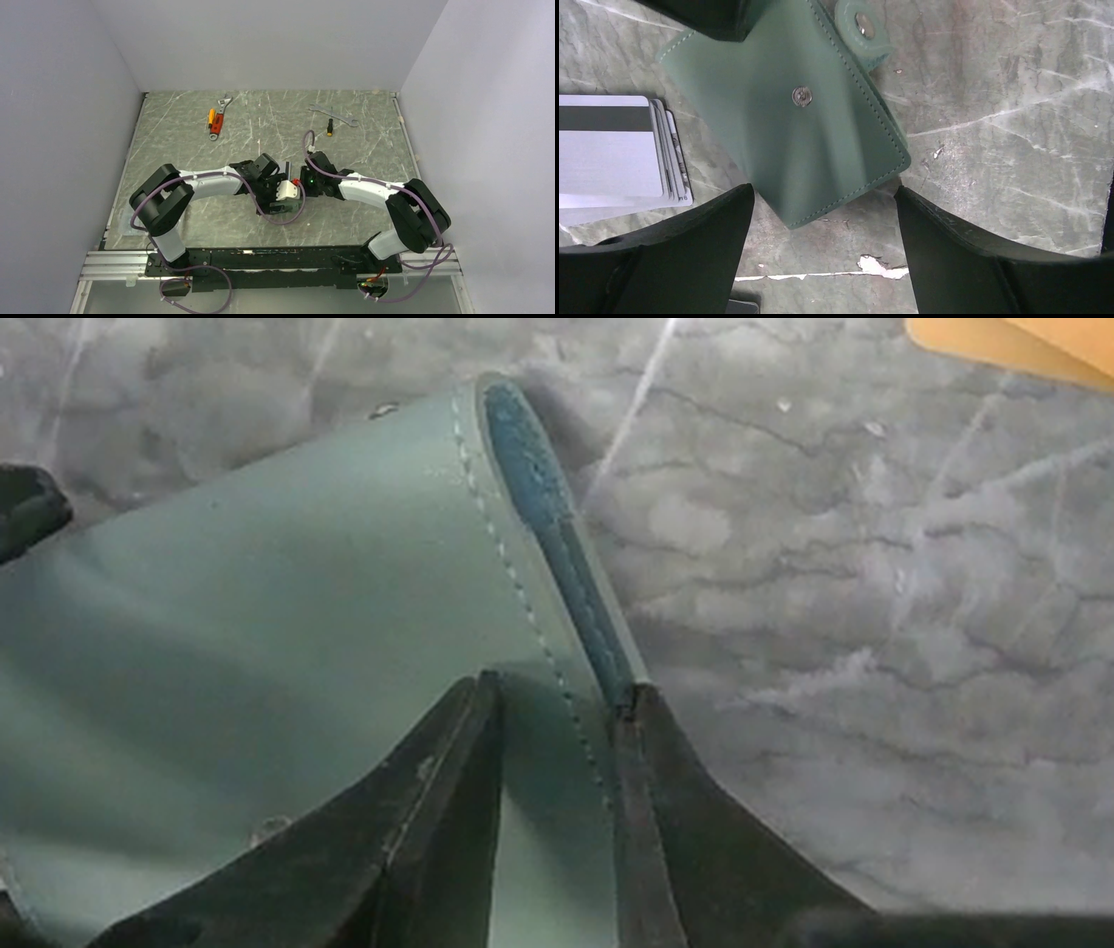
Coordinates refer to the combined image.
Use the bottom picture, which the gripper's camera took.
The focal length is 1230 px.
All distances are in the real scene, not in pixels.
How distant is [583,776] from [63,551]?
0.079 m

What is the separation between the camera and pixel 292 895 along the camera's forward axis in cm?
8.3

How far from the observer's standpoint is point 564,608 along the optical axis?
0.476 ft

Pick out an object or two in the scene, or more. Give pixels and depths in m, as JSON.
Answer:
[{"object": "counter", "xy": [1079, 729], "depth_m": 0.138}, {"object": "holder", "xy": [229, 667], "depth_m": 0.164}]

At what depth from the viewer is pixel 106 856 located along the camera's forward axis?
182 mm

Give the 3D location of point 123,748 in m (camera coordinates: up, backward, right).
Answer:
(-0.016, -0.176, -0.061)

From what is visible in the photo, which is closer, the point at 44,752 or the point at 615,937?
the point at 615,937

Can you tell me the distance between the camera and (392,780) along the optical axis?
10.8cm

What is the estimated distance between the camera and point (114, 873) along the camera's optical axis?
0.183 meters

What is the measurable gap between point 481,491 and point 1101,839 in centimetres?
8.3

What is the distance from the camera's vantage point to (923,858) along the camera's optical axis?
0.501ft

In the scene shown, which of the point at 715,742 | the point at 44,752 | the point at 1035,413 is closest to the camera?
the point at 1035,413

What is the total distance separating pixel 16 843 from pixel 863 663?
0.127 m

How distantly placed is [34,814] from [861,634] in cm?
12.2

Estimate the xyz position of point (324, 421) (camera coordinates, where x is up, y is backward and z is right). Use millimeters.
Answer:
(28, -163, -31)

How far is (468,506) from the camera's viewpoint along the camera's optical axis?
14.3 cm

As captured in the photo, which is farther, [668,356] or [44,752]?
[44,752]

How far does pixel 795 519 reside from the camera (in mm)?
142
